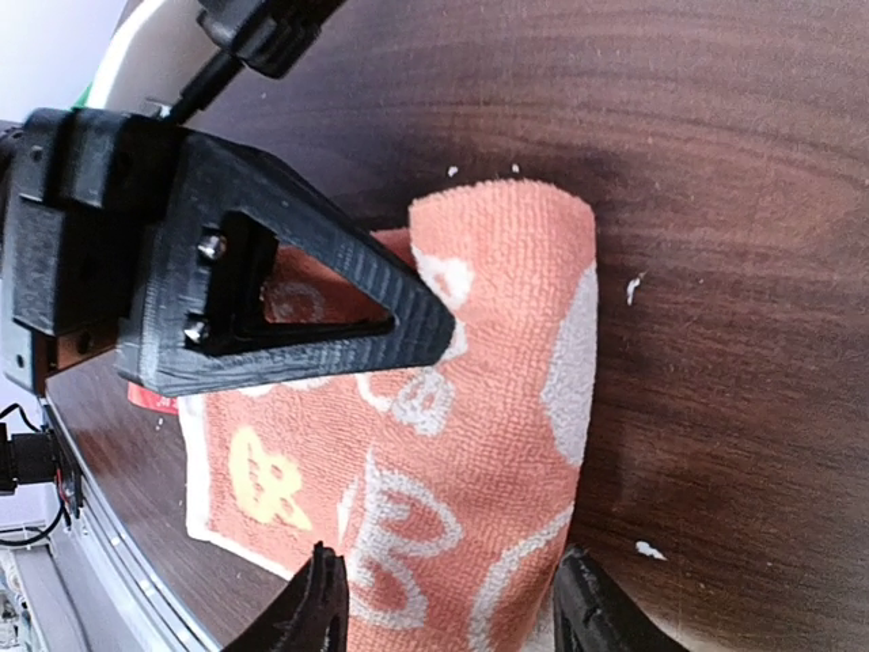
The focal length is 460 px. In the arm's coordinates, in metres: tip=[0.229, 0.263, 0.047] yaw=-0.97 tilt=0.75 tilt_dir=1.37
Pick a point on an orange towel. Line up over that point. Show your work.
Orange towel: pixel (436, 474)
Spot straight below the gripper: (452, 567)
Offset right in the image ≈ -0.004 m
Offset up in the image ≈ 0.022 m
Image right, in the arm's axes = (cos(yaw), sin(yaw)) = (cos(-0.97), sin(-0.97)) = (0.565, -0.825)
Image up, in the arm's axes = (-sin(yaw), cos(yaw)) = (0.825, 0.565)
Move = offset right × image right + offset up × image up = -0.004 × (0.565, -0.825) + 0.022 × (0.825, 0.565) = (0.016, 0.016) m
Target = tip + move = (0.229, 0.263) + (0.016, 0.016) = (0.245, 0.279) m
Distance to move = √(0.016² + 0.016²) = 0.023 m
Lined up before moving (within 0.02 m)? 0.023 ≥ 0.02, so no
